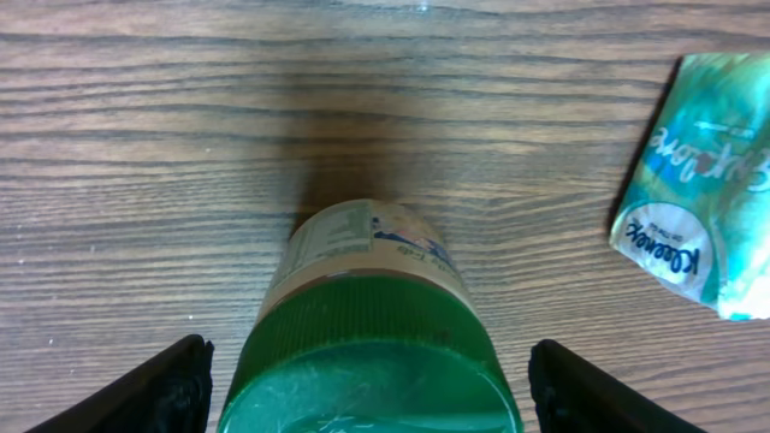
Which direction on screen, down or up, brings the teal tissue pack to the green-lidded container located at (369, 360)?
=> down
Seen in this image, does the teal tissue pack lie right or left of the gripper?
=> right
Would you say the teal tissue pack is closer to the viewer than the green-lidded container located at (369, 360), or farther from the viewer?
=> farther
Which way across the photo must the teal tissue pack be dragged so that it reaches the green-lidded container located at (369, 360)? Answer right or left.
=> left
